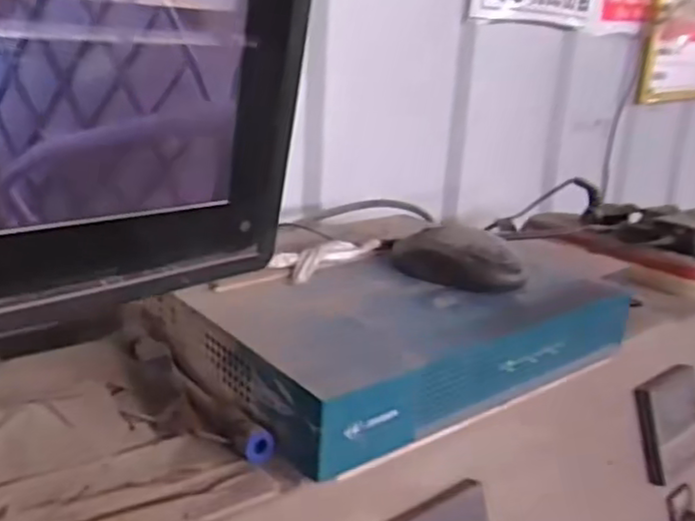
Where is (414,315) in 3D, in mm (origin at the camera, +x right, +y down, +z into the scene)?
(38, 32, 386)

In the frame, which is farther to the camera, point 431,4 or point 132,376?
point 431,4

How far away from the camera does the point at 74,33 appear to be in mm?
255

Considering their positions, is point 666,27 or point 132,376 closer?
point 132,376

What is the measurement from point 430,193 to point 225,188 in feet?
1.672

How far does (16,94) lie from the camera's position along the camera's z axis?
9.90 inches

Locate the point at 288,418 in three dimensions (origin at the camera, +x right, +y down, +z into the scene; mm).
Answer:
(-28, 73, 315)

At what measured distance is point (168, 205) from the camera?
313 mm

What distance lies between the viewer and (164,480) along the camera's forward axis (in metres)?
0.300

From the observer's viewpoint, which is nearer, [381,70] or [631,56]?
[381,70]

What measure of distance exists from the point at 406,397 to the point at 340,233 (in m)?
0.209

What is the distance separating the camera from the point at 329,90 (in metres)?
0.861

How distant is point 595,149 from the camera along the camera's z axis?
40.07 inches

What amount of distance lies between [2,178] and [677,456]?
0.468 m

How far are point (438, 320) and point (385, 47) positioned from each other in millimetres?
514

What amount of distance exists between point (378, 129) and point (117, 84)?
1.937ft

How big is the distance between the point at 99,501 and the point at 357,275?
205 millimetres

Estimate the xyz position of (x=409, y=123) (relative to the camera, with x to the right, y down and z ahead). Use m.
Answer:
(0.075, -0.165, 0.816)

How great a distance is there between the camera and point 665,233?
54.6cm

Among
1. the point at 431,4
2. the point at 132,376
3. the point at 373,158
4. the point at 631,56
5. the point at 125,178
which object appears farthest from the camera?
the point at 631,56

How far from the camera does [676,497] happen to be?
0.500 metres

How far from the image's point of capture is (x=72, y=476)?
11.39 inches

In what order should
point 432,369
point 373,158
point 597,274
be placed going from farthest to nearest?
point 373,158
point 597,274
point 432,369
